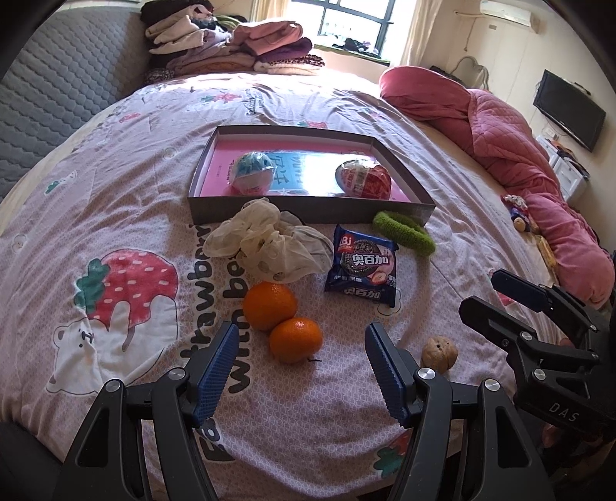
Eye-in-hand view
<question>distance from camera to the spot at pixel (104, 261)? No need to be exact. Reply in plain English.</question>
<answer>From the lens, the spot at pixel (104, 261) is about 18 cm away.</answer>
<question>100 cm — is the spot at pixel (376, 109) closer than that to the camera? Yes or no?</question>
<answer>Yes.</answer>
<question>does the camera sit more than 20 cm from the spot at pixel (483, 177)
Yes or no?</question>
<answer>Yes.</answer>
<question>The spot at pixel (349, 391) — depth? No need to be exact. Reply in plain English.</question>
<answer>From the lens, the spot at pixel (349, 391) is about 16 cm away.</answer>
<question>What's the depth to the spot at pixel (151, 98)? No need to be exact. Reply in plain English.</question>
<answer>The camera sees the spot at pixel (151, 98) at a depth of 50 cm.</answer>
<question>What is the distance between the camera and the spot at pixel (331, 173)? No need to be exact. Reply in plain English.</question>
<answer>From where the picture was taken, the spot at pixel (331, 173) is about 33 cm away.</answer>
